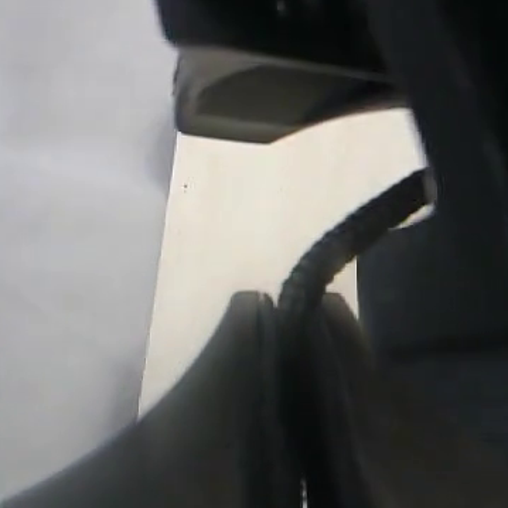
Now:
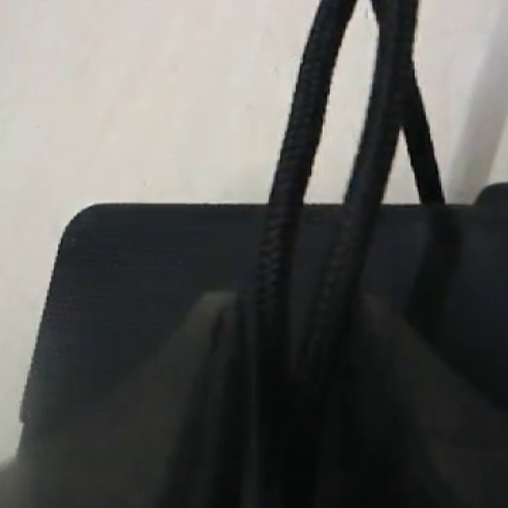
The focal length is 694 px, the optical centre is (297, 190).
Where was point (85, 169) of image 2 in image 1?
[329, 210]
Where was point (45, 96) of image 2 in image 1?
[279, 161]
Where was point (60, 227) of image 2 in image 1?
hidden
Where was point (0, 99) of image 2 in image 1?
[241, 172]
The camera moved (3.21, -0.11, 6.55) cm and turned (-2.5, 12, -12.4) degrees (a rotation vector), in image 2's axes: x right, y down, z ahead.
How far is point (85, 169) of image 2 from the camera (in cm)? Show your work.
Match in image 1: (329, 210)
Lens distortion: small
Without the rotation = (329, 210) rotated by (2.5, -12, 12.4) degrees = (182, 171)
Parallax in x = 182 - 85 = 97 px
Pixels from centre = 182 - 297 = -115 px
Depth = (focal length * move right - pixels from centre * move ahead) / parallax = (694 * 3.21 - (-115) * 6.55) / 97 = (2227.74 - (-753.25)) / 97 = 2980.99 / 97 = 30.7 cm
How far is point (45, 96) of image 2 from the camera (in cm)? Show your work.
Match in image 1: (279, 161)
Lens distortion: small
Without the rotation = (279, 161) rotated by (2.5, -12, 12.4) degrees = (142, 110)
Parallax in x = 142 - 45 = 97 px
Pixels from centre = 142 - 297 = -155 px
Depth = (focal length * move right - pixels from centre * move ahead) / parallax = (694 * 3.21 - (-155) * 6.55) / 97 = (2227.74 - (-1015.25)) / 97 = 3242.99 / 97 = 33.4 cm
